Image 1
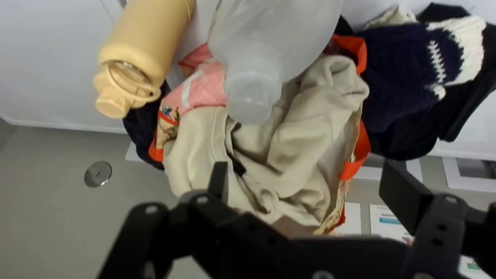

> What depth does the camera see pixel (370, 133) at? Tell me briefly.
Approximately 56.9 centimeters.
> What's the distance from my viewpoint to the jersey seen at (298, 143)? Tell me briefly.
About 40.9 centimeters from the camera.
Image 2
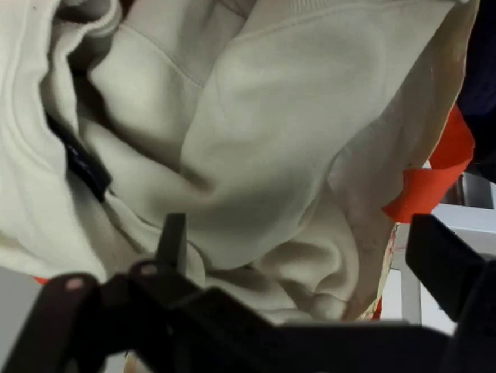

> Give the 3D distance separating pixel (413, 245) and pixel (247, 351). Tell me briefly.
Estimated: 10.5 centimeters.
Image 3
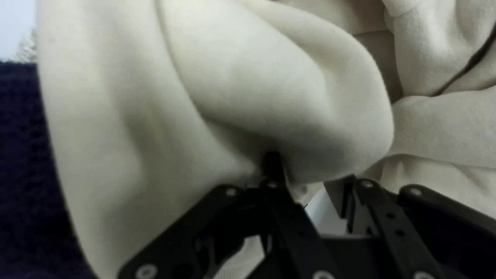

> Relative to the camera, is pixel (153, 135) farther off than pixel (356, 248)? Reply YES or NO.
YES.
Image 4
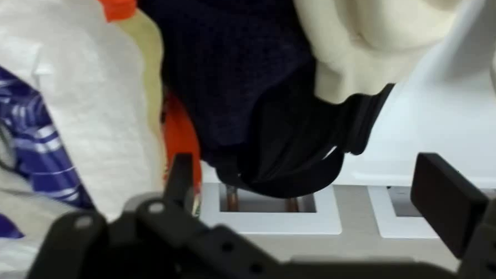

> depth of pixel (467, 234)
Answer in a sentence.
That's 13.3 centimeters.
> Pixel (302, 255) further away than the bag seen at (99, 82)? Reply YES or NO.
YES.
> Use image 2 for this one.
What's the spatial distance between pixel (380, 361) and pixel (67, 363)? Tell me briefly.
Roughly 6.3 centimeters in a straight line.
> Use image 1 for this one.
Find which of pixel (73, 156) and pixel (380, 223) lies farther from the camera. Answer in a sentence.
Pixel (73, 156) is further away.
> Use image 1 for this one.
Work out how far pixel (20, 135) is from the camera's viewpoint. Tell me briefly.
117.5 centimeters or so.
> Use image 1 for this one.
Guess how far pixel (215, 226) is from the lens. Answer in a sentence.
The camera is 9.6 centimeters from pixel (215, 226).
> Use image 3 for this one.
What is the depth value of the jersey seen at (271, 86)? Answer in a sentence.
It's about 12.0 centimeters away.
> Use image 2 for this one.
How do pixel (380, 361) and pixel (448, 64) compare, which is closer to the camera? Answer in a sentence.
That would be pixel (380, 361).
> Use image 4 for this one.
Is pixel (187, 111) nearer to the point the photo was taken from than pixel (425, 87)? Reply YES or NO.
YES.
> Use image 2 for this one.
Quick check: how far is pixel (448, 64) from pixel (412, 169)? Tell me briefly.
roughly 6.7 centimeters
